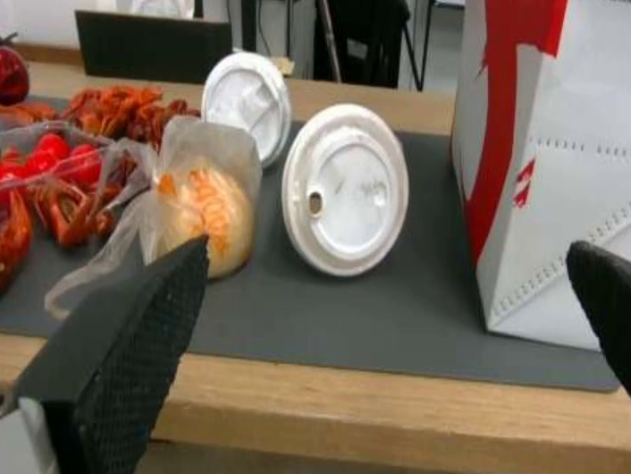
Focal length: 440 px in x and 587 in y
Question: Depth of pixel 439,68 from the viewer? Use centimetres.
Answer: About 275.4 centimetres.

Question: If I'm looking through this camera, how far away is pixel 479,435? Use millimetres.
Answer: That's 207 millimetres.

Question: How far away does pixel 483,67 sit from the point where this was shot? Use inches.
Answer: Estimated at 11.7 inches.

